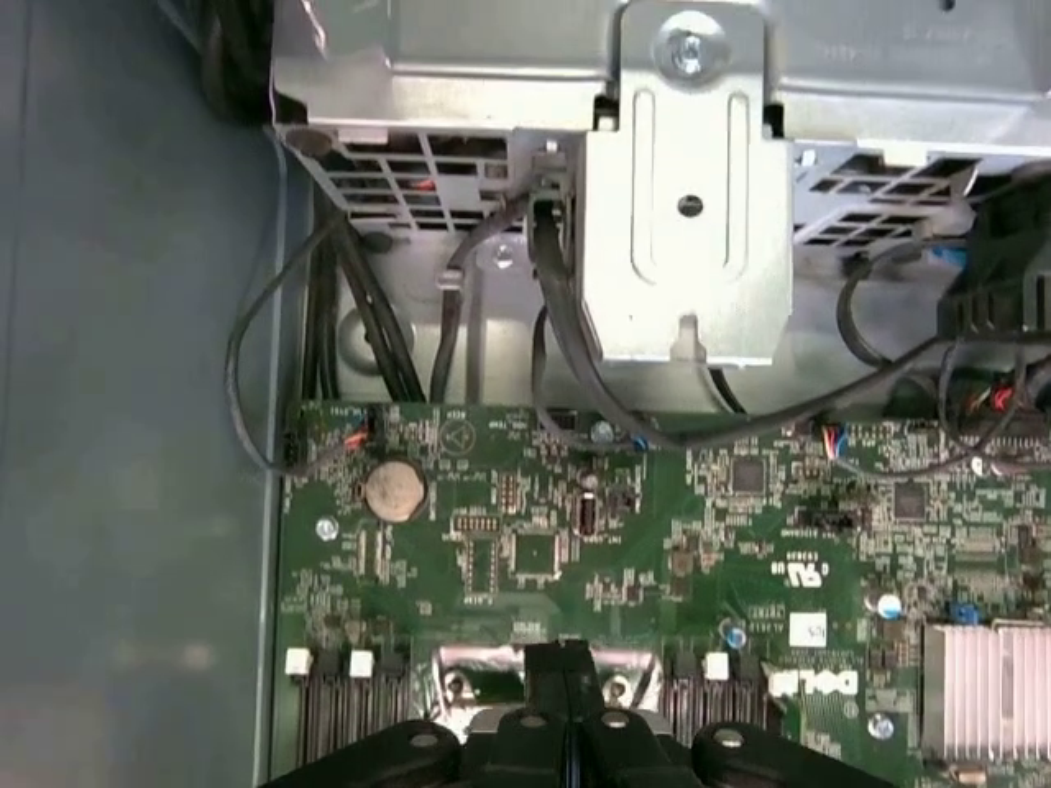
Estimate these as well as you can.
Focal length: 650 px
- more distant: the round battery located at x=396, y=486 or the silver bracket located at x=690, y=215: the round battery
- the round battery located at x=396, y=486 breadth: 0.8 in
- dist the round battery located at x=396, y=486 to the silver bracket located at x=690, y=215: 5.1 in
